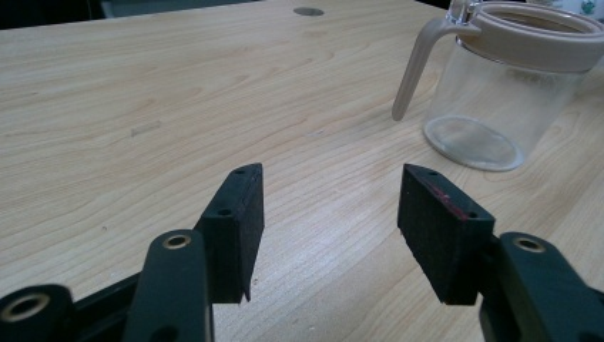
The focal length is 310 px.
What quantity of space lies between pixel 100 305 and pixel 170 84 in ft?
0.849

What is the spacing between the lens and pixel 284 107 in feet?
0.871

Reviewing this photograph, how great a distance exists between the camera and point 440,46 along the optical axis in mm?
415

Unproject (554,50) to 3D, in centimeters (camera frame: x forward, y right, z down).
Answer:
(16.1, 13.2, -6.3)

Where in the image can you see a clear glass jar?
[510,91]

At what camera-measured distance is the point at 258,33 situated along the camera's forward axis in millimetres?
399

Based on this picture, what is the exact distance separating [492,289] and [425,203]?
0.087 feet

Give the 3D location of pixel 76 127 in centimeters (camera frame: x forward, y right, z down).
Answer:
(22.4, -16.5, -3.2)

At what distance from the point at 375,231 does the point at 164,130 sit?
0.167m

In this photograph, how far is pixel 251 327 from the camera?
0.429 feet

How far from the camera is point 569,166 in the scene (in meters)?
0.232

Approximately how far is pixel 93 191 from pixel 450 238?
0.191 metres

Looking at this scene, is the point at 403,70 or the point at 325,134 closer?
the point at 325,134

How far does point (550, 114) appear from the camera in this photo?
0.638 feet

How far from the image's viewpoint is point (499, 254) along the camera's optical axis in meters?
0.065

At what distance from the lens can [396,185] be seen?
20.2cm

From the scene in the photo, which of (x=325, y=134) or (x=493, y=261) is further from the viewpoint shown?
(x=325, y=134)

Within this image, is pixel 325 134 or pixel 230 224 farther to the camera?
pixel 325 134
